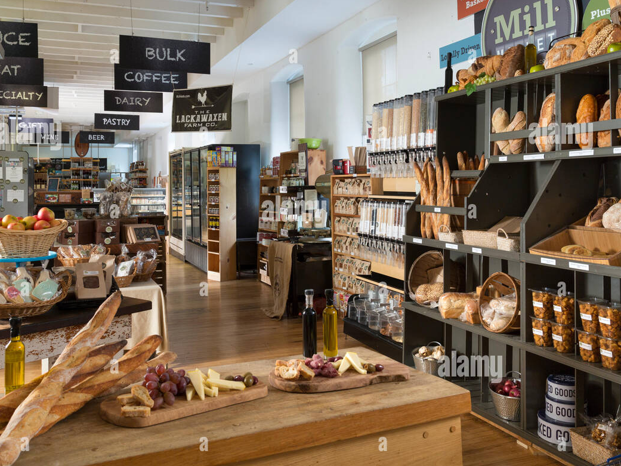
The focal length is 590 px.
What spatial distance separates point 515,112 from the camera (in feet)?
14.4

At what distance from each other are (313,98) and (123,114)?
26.3ft

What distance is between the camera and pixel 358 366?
7.31 ft

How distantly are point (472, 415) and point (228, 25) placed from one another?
787 cm

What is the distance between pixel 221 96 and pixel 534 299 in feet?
22.0

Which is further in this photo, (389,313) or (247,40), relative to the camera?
(247,40)

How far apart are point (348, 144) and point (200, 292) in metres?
3.46

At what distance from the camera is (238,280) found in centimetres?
1120

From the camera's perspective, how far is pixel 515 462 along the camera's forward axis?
3516mm

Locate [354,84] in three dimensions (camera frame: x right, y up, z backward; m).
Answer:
(0.61, 2.07, -8.30)

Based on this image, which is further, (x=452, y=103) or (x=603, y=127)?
(x=452, y=103)

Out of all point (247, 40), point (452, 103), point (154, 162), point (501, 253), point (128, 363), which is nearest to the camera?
point (128, 363)

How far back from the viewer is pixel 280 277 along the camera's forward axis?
310 inches

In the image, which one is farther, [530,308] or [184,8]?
[184,8]

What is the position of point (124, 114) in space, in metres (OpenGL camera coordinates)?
(-5.20, 3.31, -16.39)

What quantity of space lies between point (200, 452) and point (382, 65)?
6.87 meters

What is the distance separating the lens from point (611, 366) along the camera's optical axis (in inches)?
123

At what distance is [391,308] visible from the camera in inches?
232

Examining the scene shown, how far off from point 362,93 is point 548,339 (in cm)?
543

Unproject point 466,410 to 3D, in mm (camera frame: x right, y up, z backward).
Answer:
(552, -629, -2105)

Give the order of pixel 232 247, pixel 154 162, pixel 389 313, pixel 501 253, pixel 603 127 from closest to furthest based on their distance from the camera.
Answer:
1. pixel 603 127
2. pixel 501 253
3. pixel 389 313
4. pixel 232 247
5. pixel 154 162

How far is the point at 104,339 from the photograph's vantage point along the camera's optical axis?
3.26m

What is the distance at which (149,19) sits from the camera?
934cm
